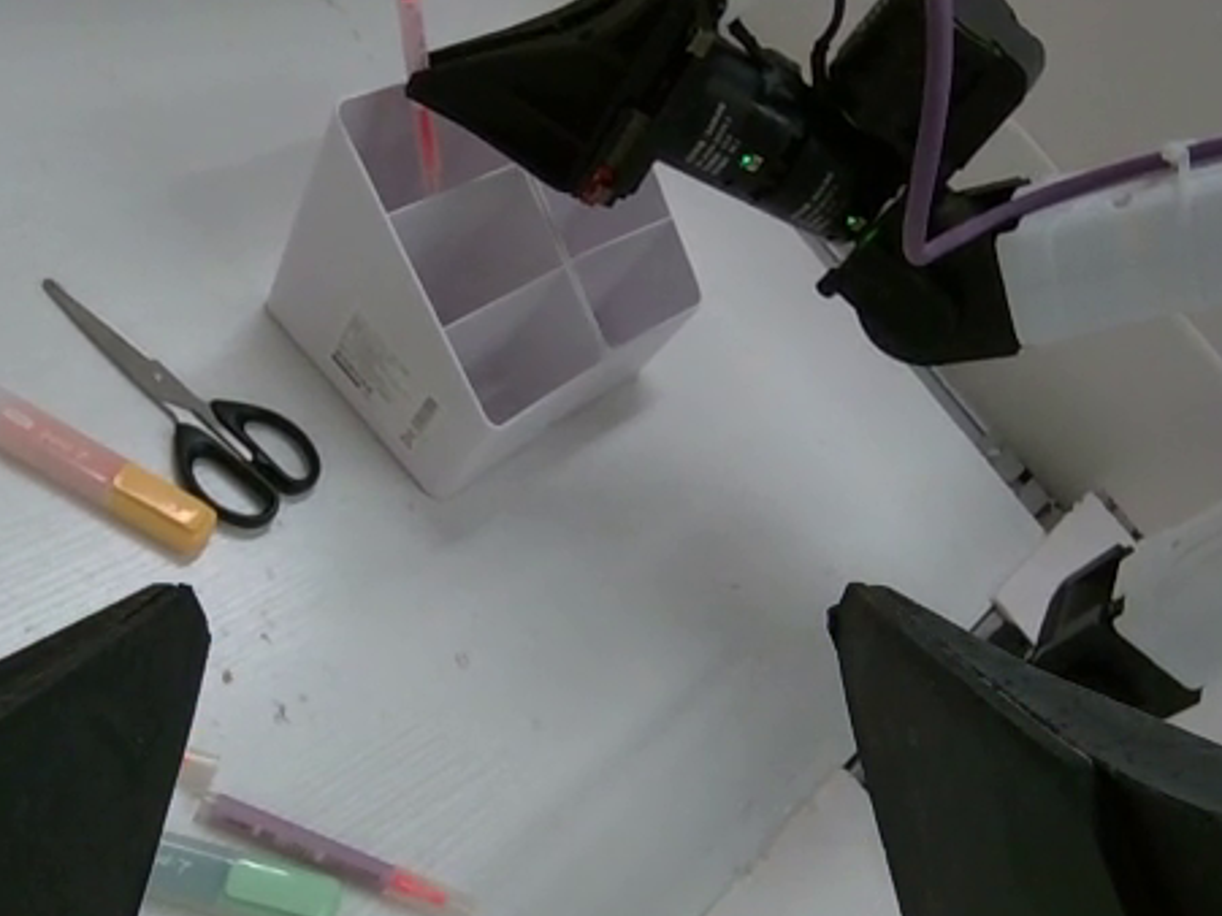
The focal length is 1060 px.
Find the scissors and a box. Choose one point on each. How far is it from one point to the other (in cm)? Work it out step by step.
Scissors: pixel (218, 440), depth ≈ 48.9 cm
Box: pixel (508, 296), depth ≈ 50.2 cm
Offset in the image plane ≈ 15.0 cm
Depth offset = 50.2 − 48.9 = 1.3 cm
Total distance = √(offset in the image plane² + depth offset²) = √(15.0² + 1.3²) = 15.1 cm
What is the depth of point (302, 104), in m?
0.637
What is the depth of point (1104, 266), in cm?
41.0
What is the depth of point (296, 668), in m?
0.457
